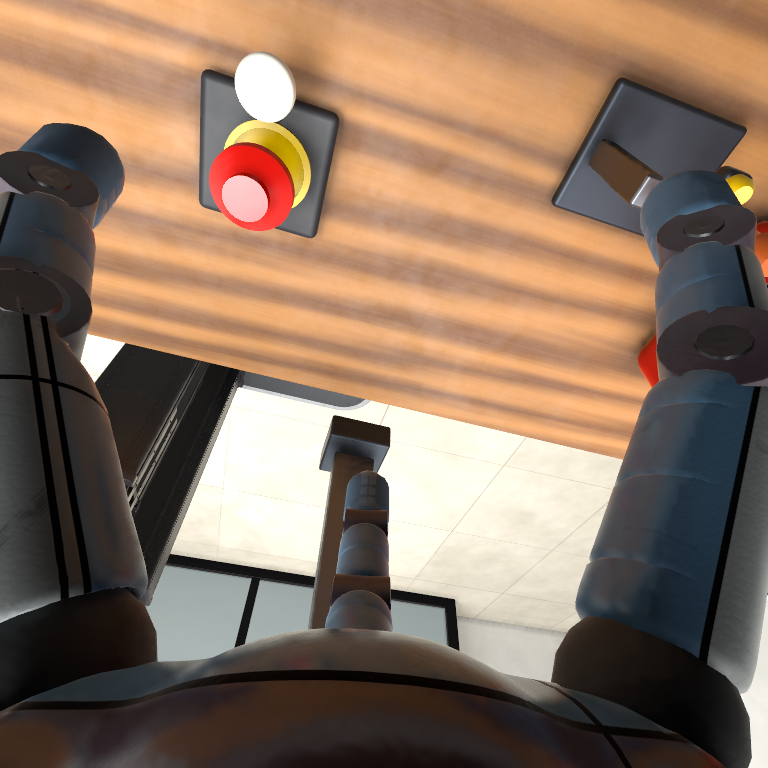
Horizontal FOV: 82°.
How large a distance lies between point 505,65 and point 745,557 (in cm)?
43.2

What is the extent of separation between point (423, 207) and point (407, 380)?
0.235 meters

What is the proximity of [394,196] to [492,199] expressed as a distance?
9.8 cm

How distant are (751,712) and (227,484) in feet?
8.757

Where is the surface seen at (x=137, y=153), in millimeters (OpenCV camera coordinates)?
(-236, -221, 422)

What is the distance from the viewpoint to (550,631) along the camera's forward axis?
10.582 feet

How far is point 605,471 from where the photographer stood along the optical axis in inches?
77.71

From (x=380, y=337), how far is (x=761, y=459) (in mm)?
510

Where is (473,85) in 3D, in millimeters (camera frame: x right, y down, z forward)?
(77, -256, 378)

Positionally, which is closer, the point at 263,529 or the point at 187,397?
the point at 187,397

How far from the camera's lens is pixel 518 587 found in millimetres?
2780

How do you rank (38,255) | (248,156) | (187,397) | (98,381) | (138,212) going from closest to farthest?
1. (38,255)
2. (248,156)
3. (138,212)
4. (98,381)
5. (187,397)

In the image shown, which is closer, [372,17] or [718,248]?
[718,248]

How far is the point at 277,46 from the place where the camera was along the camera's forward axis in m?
0.364

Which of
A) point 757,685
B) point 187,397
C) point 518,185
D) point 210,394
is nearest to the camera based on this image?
point 518,185

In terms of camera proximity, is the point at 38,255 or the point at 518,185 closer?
the point at 38,255

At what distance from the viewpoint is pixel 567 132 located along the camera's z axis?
400 millimetres

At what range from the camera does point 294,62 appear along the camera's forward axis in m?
0.371

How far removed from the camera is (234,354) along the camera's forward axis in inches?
22.97

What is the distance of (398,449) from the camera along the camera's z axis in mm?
1913

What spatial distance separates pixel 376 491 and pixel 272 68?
0.313m

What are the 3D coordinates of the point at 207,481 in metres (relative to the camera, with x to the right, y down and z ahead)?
(-0.845, 0.467, 2.112)

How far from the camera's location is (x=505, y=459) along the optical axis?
193.8 centimetres
